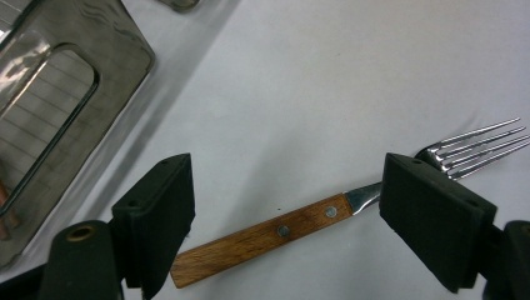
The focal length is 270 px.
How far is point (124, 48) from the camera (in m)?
0.140
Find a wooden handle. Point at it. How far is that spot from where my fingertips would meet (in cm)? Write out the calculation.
Where the fingertips would meet: pixel (289, 165), depth ≈ 11.2 cm
Wooden handle: pixel (205, 260), depth ≈ 13.7 cm
Ahead = object depth − fingertip depth = 13.7 − 11.2 = 2.5 cm
Right of the fingertips ≈ -4.0 cm
Down from the fingertips ≈ 5.0 cm
Distance = √(ahead² + right² + down²) = √(2.5² + (-4.0)² + 5.0²) = 6.9 cm
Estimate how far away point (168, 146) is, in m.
0.159
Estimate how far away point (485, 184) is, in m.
0.156
